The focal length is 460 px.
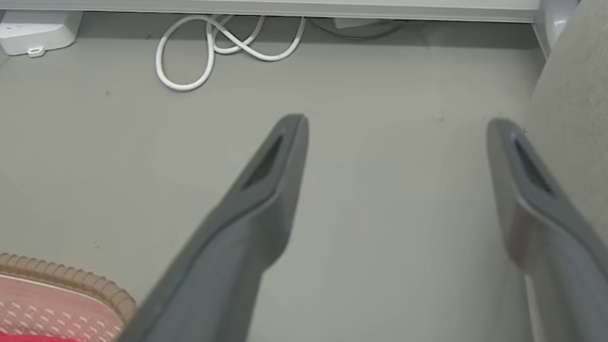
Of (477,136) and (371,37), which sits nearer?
(477,136)

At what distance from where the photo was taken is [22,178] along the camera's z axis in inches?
22.18

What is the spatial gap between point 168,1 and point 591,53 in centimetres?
54.1

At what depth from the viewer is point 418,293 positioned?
419 mm

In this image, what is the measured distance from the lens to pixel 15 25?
2.264ft

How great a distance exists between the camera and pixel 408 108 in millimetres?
550

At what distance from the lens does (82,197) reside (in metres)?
0.538

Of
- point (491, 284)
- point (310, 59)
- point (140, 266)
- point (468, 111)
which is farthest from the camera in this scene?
point (310, 59)

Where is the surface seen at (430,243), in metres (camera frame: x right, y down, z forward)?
(0.124, 0.072, 0.446)

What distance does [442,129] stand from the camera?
523 millimetres

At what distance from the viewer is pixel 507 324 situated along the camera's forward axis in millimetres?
389

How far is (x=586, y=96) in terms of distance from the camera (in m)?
0.203

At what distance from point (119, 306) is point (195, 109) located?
1.139 ft

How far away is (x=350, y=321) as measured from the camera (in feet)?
1.367

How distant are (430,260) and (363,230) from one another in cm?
7.3

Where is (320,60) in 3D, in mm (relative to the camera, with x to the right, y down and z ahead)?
(20, -151, 621)

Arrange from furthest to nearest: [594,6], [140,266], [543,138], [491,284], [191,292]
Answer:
[140,266] > [491,284] > [543,138] > [594,6] > [191,292]

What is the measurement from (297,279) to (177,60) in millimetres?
365

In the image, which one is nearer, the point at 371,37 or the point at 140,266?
the point at 140,266

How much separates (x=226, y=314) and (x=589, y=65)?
0.214 metres

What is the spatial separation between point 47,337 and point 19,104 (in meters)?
0.377

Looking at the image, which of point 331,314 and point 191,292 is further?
point 331,314

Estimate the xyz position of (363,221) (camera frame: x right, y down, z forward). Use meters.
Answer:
(0.061, 0.051, 0.471)
